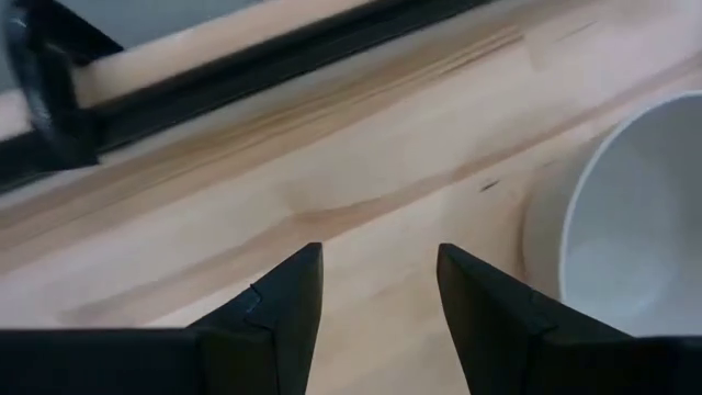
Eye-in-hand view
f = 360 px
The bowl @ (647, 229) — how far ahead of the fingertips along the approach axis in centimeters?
13.4 cm.
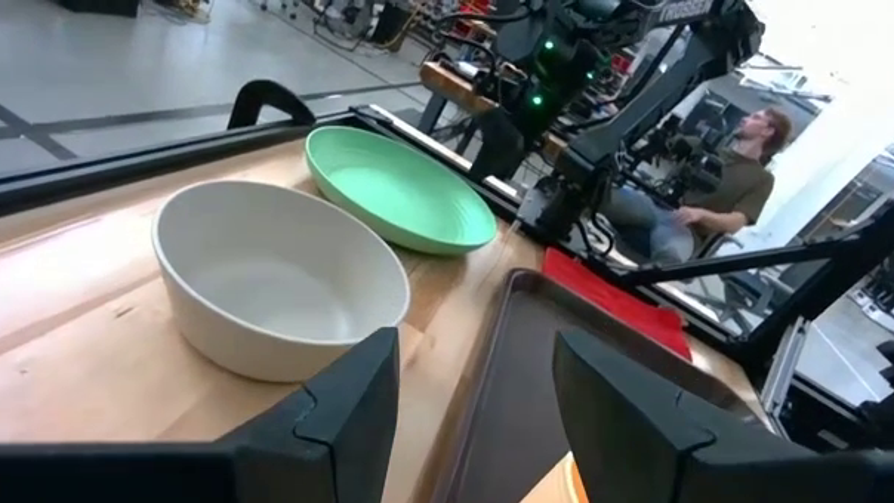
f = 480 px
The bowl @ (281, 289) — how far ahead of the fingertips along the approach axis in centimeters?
25.7 cm.
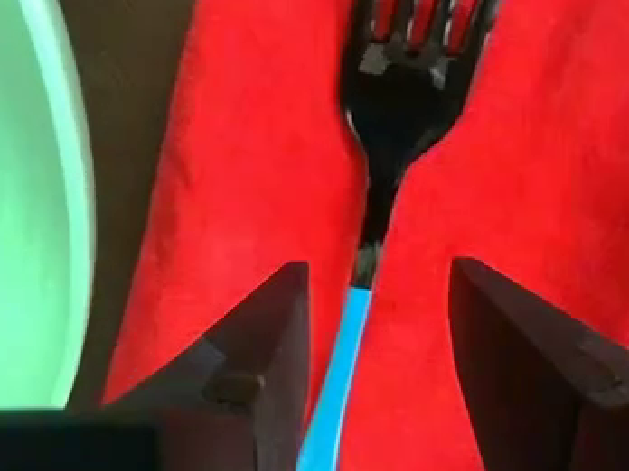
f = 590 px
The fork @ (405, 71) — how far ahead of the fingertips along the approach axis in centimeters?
1.6 cm.
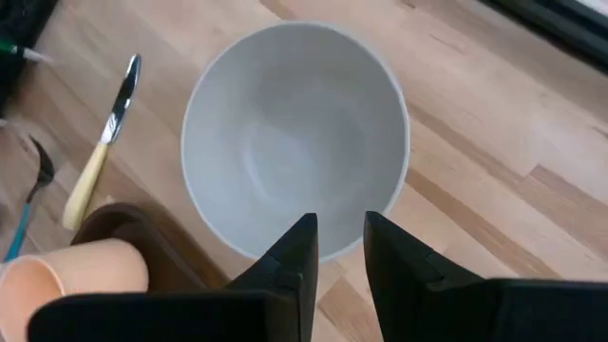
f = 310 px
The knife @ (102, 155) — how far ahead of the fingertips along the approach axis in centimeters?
23.5 cm.
